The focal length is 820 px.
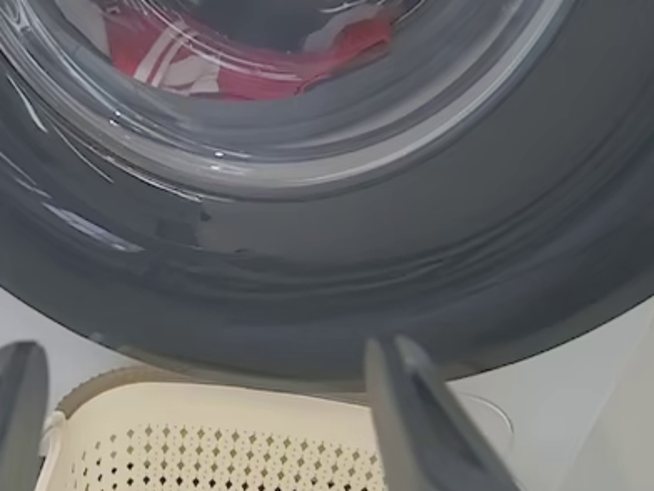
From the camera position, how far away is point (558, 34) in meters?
0.379

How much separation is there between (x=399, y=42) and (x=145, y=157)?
136 millimetres

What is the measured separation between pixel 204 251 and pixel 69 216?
0.068 m

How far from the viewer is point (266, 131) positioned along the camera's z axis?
0.407m

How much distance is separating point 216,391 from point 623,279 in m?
0.240

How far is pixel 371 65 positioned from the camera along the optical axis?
16.30 inches

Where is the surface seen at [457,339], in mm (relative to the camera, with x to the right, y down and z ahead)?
(57, 42, 372)

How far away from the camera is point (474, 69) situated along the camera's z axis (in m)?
0.391

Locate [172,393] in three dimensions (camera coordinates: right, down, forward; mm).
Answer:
(-92, 90, 487)

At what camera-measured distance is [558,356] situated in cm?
50.8

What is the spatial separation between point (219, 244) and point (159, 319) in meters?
0.047

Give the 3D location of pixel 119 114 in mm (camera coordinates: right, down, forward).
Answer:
(-100, -64, 391)

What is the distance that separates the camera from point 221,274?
0.392 m

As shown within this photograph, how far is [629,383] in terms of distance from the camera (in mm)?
773

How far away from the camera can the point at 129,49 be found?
16.43 inches

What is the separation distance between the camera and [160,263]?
38.9 centimetres
